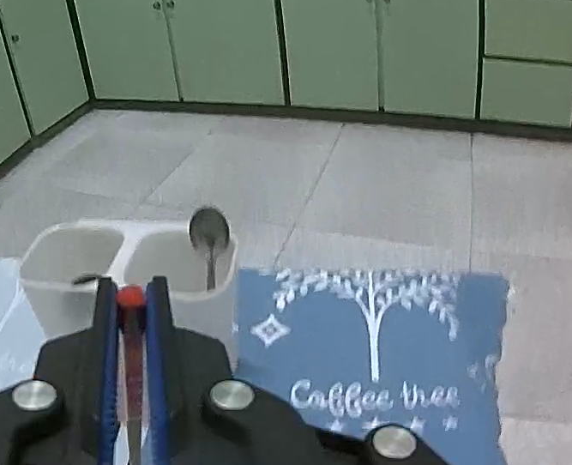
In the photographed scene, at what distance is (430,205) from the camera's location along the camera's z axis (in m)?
1.495

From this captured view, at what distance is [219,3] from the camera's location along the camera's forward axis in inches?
71.43

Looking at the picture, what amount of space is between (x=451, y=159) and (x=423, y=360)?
1.399 metres

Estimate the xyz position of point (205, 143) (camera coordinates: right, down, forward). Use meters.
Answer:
(-0.292, -0.324, 1.889)

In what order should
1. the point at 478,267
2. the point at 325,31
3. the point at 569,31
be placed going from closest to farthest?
the point at 478,267, the point at 569,31, the point at 325,31

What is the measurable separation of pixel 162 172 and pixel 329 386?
4.732ft

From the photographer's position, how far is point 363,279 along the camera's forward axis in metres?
0.502

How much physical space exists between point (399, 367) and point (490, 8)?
4.996 feet

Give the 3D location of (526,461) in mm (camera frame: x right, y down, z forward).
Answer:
(472, 422, 839)

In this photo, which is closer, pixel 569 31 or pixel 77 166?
pixel 569 31

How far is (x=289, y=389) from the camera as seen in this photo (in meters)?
0.400

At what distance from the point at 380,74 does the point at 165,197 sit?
0.877 m

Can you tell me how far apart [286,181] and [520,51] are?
927 millimetres

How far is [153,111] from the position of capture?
219.2 cm

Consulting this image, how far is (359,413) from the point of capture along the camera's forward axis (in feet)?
1.249

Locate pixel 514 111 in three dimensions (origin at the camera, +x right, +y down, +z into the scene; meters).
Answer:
(0.846, -0.388, 1.733)

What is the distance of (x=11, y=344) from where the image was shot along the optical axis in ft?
1.414

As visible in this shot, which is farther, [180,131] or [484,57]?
[180,131]

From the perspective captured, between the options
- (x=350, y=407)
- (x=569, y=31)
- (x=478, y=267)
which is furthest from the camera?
(x=569, y=31)

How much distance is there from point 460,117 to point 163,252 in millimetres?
1672

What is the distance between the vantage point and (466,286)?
0.496 metres

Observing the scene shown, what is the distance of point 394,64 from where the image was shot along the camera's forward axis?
177.2 centimetres
